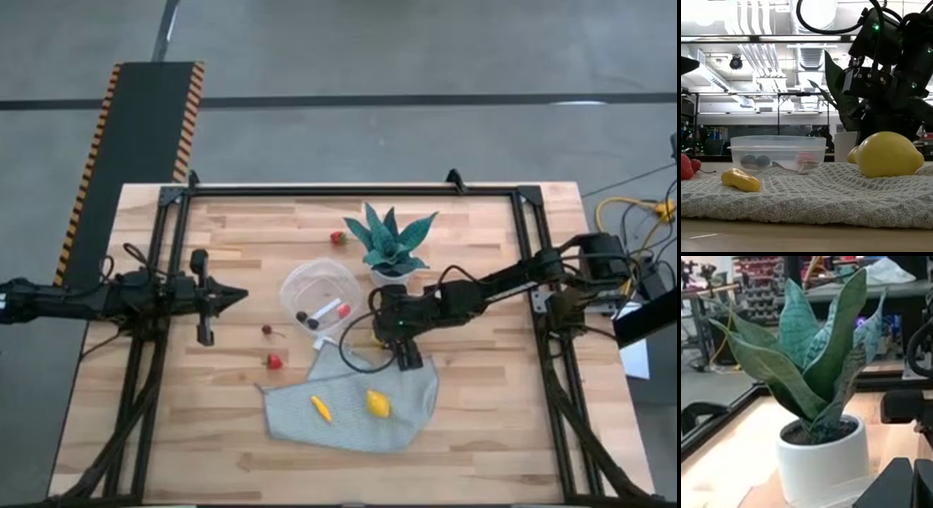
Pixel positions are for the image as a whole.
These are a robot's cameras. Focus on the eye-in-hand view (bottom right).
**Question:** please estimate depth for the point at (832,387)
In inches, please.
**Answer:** 15.9 in

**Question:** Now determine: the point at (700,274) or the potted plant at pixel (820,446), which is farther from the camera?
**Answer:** the point at (700,274)

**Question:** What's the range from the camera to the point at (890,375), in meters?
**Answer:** 0.761 m

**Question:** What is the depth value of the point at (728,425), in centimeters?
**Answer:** 64.7 cm

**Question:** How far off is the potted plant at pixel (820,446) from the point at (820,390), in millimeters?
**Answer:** 53 mm

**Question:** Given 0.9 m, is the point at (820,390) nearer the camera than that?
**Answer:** yes

